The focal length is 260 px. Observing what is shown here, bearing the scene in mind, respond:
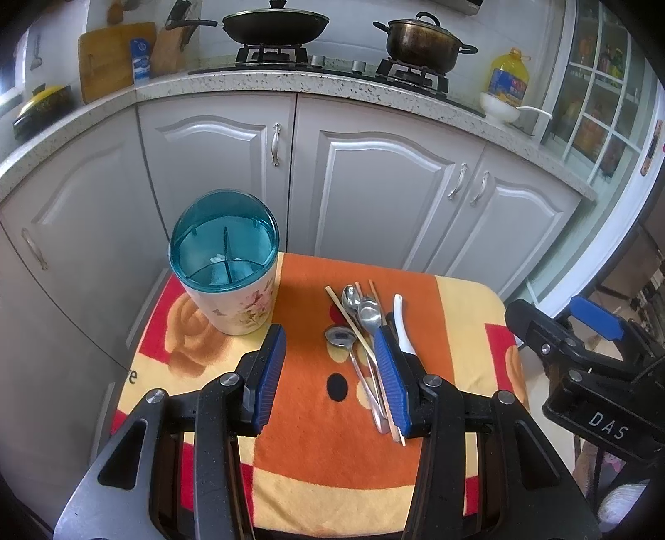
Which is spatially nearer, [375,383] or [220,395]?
[220,395]

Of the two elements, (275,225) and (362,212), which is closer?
(275,225)

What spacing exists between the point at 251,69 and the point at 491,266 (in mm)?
932

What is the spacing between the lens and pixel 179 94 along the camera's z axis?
0.408 m

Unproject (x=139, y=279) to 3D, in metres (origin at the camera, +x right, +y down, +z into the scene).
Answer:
(-0.611, 0.024, 0.664)

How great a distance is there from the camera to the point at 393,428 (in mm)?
250

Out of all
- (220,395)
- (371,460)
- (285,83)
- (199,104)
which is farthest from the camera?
(199,104)

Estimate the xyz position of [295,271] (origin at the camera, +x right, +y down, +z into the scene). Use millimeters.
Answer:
(-52, -2, 397)

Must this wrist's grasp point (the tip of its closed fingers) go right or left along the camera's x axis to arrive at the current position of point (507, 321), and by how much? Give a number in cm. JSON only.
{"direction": "right", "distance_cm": 10.1}

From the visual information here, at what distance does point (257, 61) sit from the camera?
1.729ft

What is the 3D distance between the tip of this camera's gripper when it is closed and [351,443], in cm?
19.4

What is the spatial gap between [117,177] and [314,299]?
2.018ft

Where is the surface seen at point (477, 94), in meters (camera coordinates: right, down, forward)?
(0.622, -0.741, 0.743)

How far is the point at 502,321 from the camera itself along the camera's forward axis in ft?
1.261

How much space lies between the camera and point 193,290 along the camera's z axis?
22.2 centimetres

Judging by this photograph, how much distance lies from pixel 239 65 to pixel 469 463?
3.387ft

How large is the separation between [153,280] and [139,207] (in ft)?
0.897

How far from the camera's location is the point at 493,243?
689 mm

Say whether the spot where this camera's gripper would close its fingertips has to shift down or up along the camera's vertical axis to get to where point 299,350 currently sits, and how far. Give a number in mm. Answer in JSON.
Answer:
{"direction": "down", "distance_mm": 65}

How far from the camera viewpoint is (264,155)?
1.830 ft

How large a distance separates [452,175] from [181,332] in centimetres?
64.5

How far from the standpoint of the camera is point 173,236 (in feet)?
0.782

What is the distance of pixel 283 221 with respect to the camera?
712 millimetres

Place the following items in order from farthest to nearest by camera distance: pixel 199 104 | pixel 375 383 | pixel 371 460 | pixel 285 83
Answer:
pixel 199 104, pixel 285 83, pixel 375 383, pixel 371 460

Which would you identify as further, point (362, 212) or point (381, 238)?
point (381, 238)

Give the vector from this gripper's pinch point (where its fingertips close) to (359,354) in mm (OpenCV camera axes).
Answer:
(40, 72, 189)

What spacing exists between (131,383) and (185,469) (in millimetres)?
131
